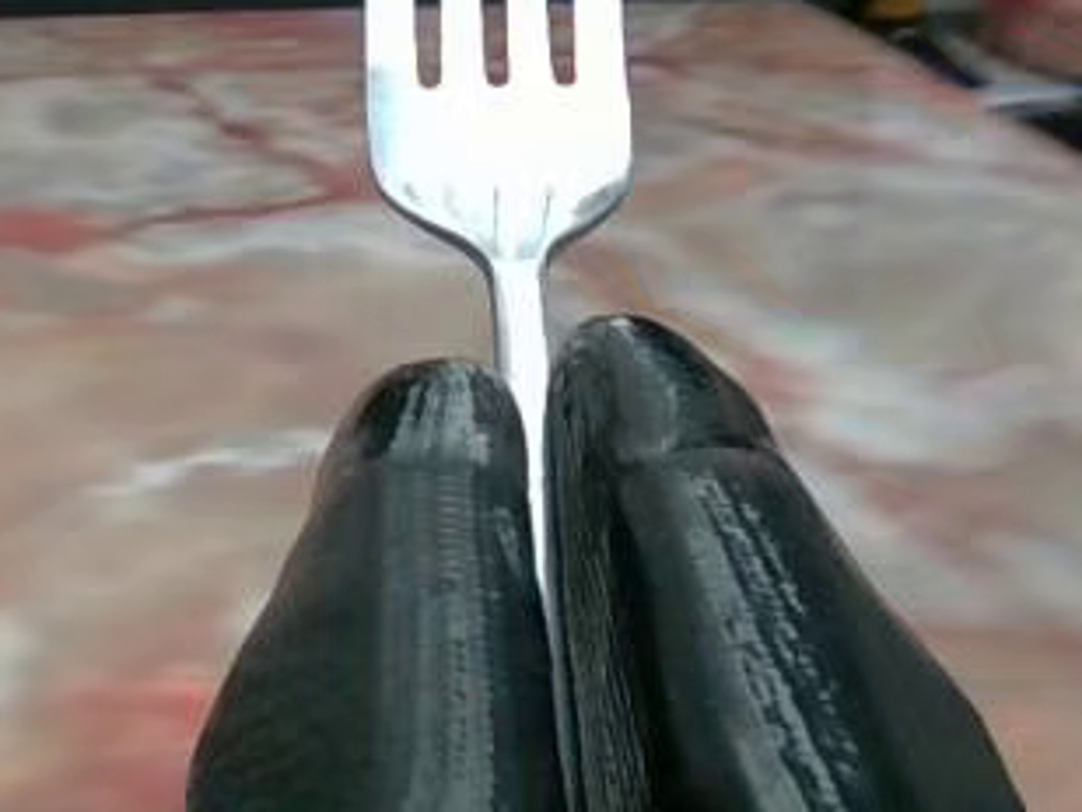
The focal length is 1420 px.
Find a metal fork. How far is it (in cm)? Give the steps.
Position in the image: (505, 166)
Edges: (377, 174), (629, 163)
Apparent span = sqrt((629 - 377)**2 + (174 - 163)**2) = 252 px
Actual span ~ 2.3 cm
Depth = focal length * actual span / apparent span = 1420 * 2.3 / 252 = 13.0 cm
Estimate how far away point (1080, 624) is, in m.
0.30
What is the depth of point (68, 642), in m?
0.29
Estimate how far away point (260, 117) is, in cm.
64.6
